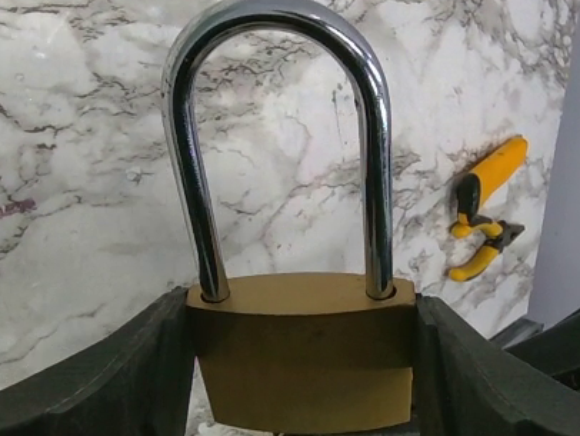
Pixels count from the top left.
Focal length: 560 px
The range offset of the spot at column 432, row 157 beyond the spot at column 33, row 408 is 34.5 cm.
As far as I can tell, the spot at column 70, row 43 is 21.4 cm from the camera.
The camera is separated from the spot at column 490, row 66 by 46.0 cm.
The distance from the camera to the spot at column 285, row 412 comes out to 14.6 cm.
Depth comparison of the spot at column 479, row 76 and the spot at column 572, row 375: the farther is the spot at column 479, row 76.
